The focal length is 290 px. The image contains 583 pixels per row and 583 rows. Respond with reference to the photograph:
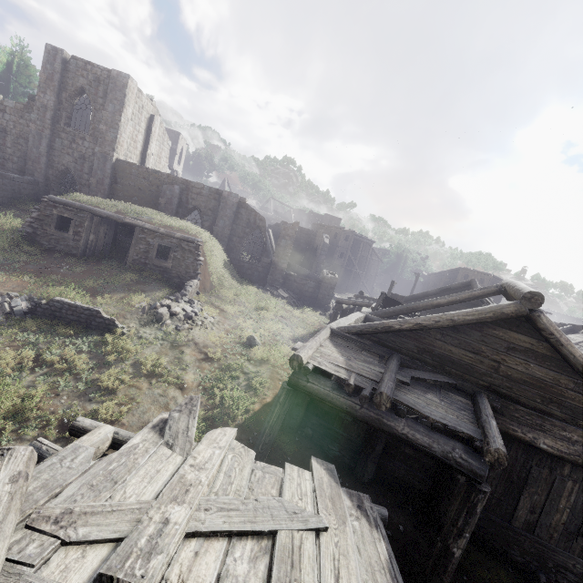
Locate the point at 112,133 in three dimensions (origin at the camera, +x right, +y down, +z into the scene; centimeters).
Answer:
(-1365, -1206, 2223)

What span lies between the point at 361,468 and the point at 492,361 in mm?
4734

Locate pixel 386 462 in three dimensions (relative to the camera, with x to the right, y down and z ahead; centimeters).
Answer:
(277, 498, 849)

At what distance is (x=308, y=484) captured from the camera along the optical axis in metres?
4.71

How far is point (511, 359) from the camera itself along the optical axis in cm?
742

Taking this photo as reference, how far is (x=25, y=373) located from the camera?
345 inches

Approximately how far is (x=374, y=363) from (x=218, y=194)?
20.5 meters

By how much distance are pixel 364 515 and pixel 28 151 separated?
30.7 m

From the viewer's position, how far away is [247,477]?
4.39 m

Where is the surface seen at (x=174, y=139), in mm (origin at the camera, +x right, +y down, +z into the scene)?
(-18259, -23658, 45469)

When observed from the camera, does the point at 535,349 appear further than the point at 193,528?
Yes

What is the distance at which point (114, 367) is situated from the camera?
32.4 feet

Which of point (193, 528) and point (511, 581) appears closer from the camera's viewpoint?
point (193, 528)

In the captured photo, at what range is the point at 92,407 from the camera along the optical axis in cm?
841

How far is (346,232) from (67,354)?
41.3 m

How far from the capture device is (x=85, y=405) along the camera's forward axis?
8.40 meters

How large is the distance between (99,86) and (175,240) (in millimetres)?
15745

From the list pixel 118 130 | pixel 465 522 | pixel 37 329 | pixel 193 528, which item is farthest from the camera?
pixel 118 130

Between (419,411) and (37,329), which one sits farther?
(37,329)

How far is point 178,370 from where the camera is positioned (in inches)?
426

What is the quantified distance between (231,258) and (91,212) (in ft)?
35.7

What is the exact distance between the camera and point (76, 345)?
10.3 metres

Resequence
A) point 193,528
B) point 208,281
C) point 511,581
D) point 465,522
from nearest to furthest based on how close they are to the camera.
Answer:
1. point 193,528
2. point 465,522
3. point 511,581
4. point 208,281
